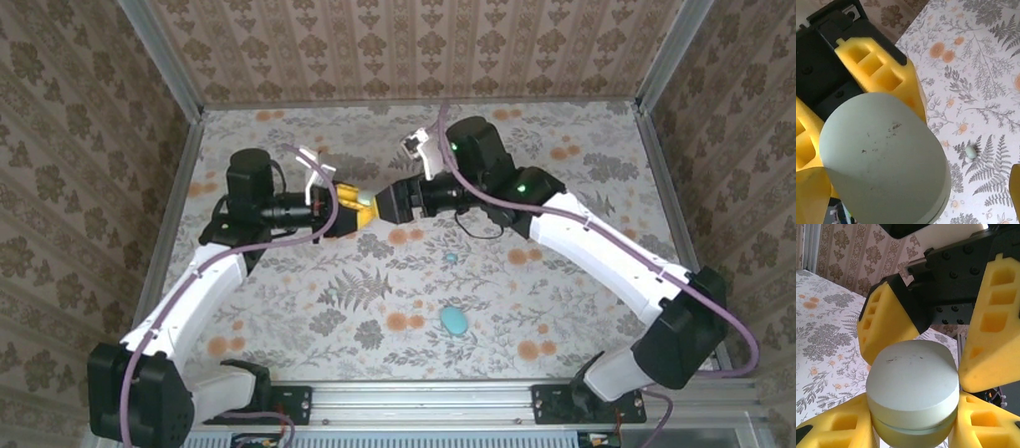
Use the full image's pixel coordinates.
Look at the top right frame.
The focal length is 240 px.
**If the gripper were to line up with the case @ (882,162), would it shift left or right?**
left

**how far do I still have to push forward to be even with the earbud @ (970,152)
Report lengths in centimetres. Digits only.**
22.1

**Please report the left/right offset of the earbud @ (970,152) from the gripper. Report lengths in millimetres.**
right by 85

